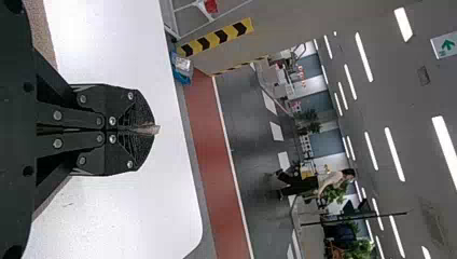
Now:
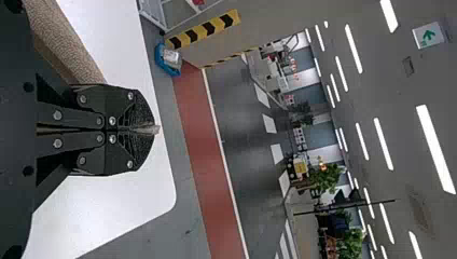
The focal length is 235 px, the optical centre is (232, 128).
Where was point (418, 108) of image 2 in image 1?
[434, 119]
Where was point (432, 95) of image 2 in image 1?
[448, 105]
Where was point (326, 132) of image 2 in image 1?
[332, 140]
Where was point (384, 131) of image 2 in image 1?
[395, 140]
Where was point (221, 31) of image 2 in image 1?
[234, 39]
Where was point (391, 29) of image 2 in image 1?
[405, 38]
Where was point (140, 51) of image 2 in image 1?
[166, 65]
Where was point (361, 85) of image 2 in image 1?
[371, 94]
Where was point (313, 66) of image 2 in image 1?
[320, 73]
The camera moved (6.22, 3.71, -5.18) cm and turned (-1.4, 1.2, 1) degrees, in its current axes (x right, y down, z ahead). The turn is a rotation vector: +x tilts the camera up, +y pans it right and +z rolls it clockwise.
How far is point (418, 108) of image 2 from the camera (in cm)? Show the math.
Match in image 1: (434, 119)
Lens distortion: small
Corrected for the turn = (434, 119) rotated by (1.4, -1.2, -1) degrees = (426, 110)
Disparity in x = 426 − 418 = 8 px, too small to triangulate
Estimated depth ≈ 334.1 cm
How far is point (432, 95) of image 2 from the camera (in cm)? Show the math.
Match in image 1: (448, 105)
Lens distortion: small
Corrected for the turn = (448, 105) rotated by (1.4, -1.2, -1) degrees = (439, 96)
Disparity in x = 439 − 432 = 7 px, too small to triangulate
Estimated depth ≈ 296.2 cm
